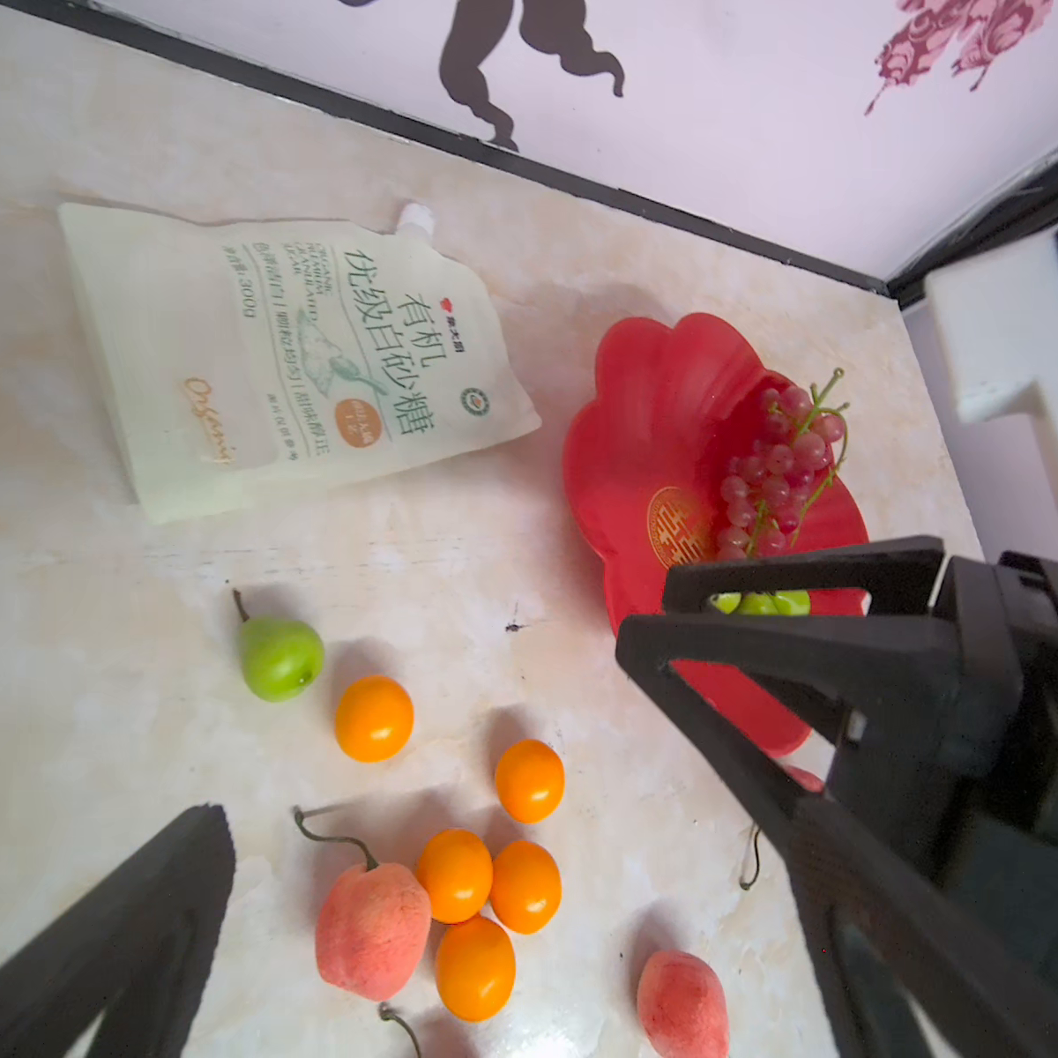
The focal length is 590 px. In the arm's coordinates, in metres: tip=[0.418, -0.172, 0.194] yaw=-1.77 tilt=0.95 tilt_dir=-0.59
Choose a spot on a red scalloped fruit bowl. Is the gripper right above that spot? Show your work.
Red scalloped fruit bowl: pixel (669, 420)
Going straight down, the gripper lands at: (289, 794)
Gap right in the picture ≈ 0.228 m
Gap up in the picture ≈ 0.215 m
Picture right, in the arm's axes = (cos(yaw), sin(yaw)) = (cos(-1.77), sin(-1.77)) = (-0.198, -0.980)
Picture up, in the arm's axes = (-sin(yaw), cos(yaw)) = (0.980, -0.198)
Move = gap right × picture right + gap up × picture up = 0.228 × (-0.198, -0.980) + 0.215 × (0.980, -0.198) = (0.166, -0.266) m
Target = tip + move = (0.418, -0.172) + (0.166, -0.266) = (0.584, -0.438) m
Length of the move = √(0.166² + (-0.266)²) = 0.314 m
Lined up (within 0.02 m)? 0.314 ≥ 0.02, so no
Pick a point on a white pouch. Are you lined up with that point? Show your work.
White pouch: pixel (299, 350)
Going straight down, the gripper lands at: (289, 794)
Gap right in the picture ≈ -0.020 m
Gap up in the picture ≈ 0.186 m
Picture right, in the arm's axes = (cos(yaw), sin(yaw)) = (cos(-1.77), sin(-1.77)) = (-0.198, -0.980)
Picture up, in the arm's axes = (-sin(yaw), cos(yaw)) = (0.980, -0.198)
Move = gap right × picture right + gap up × picture up = -0.020 × (-0.198, -0.980) + 0.186 × (0.980, -0.198) = (0.186, -0.017) m
Target = tip + move = (0.418, -0.172) + (0.186, -0.017) = (0.604, -0.189) m
Length of the move = √(0.186² + (-0.017)²) = 0.187 m
Lined up (within 0.02 m)? 0.187 ≥ 0.02, so no
